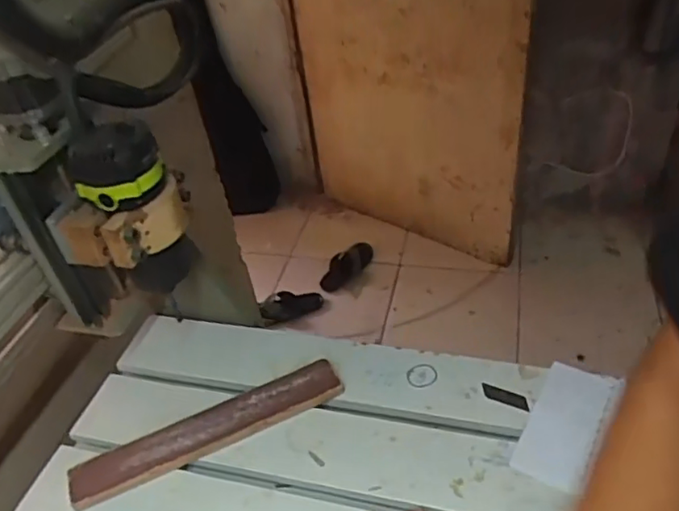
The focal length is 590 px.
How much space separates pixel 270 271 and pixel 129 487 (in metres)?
1.47

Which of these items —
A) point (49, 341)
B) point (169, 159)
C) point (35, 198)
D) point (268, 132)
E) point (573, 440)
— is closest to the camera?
point (35, 198)

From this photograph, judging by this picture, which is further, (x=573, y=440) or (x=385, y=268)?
(x=385, y=268)

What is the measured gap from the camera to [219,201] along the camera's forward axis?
55.69 inches

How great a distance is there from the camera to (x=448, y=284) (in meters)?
1.88

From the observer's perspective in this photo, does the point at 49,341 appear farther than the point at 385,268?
No

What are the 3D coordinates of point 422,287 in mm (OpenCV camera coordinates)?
(263, 102, 1880)

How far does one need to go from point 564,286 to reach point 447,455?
1372 millimetres

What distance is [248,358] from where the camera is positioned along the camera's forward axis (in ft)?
2.37

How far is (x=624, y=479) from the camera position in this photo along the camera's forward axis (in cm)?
38.5

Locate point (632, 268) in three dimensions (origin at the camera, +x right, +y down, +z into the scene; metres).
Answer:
(0.919, 0.040, 1.854)

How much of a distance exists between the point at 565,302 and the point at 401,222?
59.0 centimetres

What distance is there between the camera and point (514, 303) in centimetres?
181.2

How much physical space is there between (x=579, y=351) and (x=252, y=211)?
125.5 centimetres

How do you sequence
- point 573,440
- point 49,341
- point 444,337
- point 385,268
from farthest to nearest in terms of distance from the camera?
point 385,268 > point 444,337 > point 49,341 > point 573,440

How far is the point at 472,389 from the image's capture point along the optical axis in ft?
2.20

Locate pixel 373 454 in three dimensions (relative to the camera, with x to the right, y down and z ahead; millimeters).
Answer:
(36, 211, 628)

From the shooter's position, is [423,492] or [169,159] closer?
[423,492]

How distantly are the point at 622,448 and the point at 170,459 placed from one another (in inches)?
17.61

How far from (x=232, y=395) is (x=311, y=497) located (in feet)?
0.55

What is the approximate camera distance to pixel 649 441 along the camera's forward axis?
381 millimetres

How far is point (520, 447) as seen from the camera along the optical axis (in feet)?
2.01

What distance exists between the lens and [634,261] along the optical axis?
1882 mm
